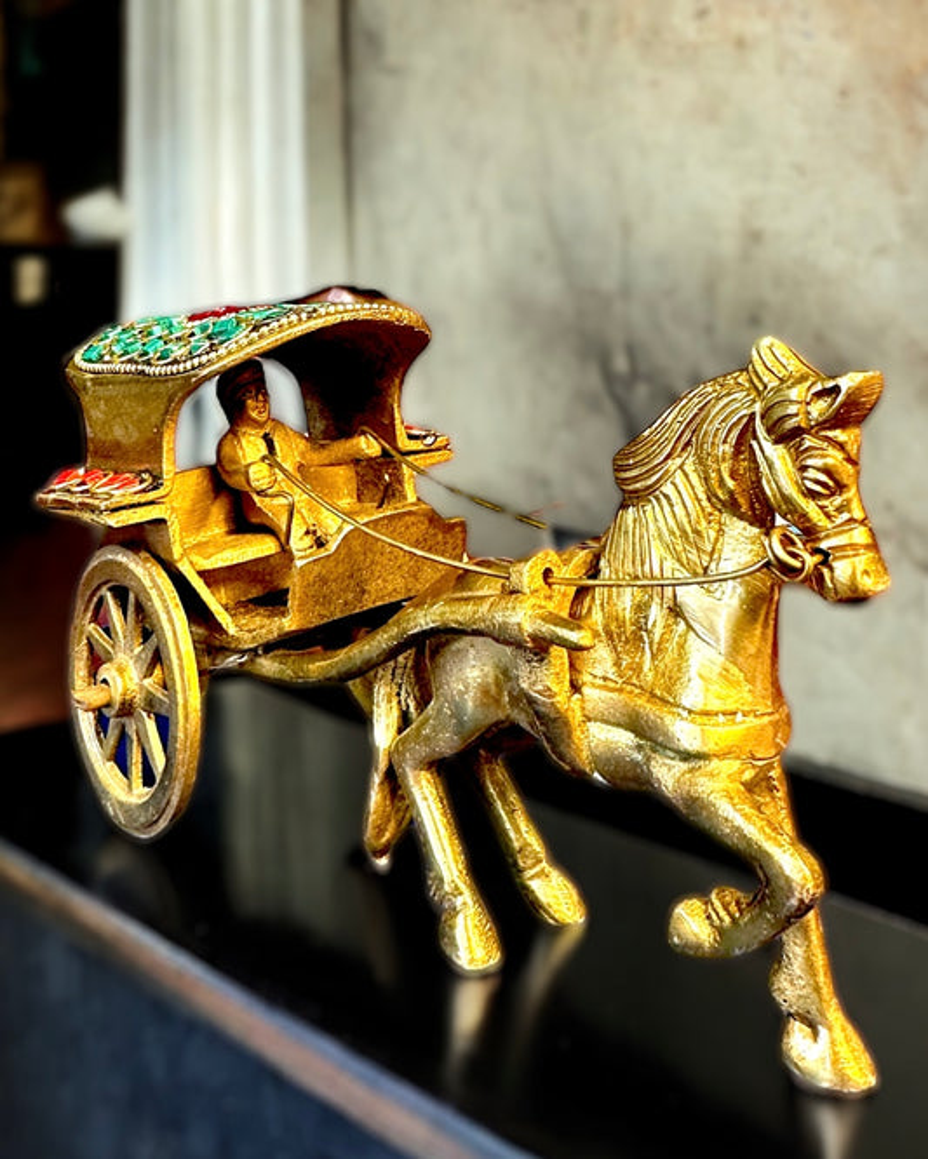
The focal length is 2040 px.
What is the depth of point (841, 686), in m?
0.542
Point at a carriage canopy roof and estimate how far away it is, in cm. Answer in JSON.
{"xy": [221, 340], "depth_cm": 41.7}
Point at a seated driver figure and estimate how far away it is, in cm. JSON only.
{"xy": [288, 451], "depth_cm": 44.9}
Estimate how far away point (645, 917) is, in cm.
44.7
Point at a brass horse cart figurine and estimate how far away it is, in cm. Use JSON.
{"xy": [486, 632], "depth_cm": 39.2}
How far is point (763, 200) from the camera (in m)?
0.524
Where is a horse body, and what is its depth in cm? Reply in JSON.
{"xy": [657, 679], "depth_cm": 38.3}
